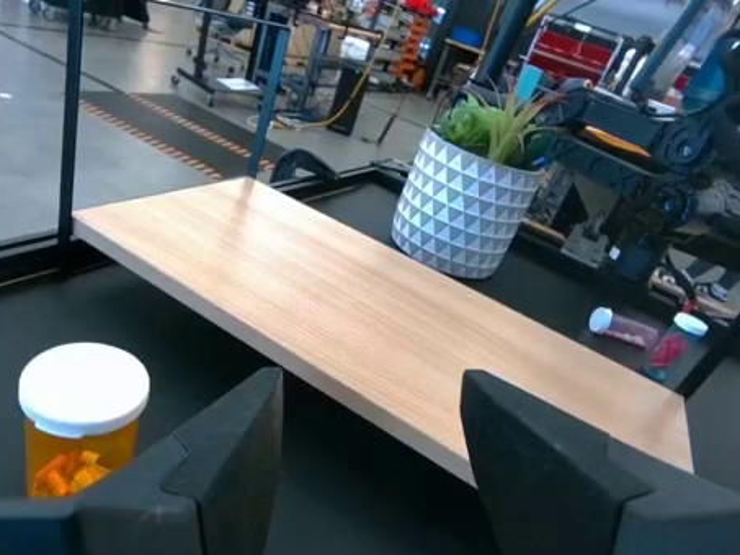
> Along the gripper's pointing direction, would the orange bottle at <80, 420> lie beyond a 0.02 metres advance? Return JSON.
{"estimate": true}
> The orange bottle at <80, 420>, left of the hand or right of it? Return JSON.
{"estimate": "left"}
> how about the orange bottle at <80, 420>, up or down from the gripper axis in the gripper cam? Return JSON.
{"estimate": "down"}
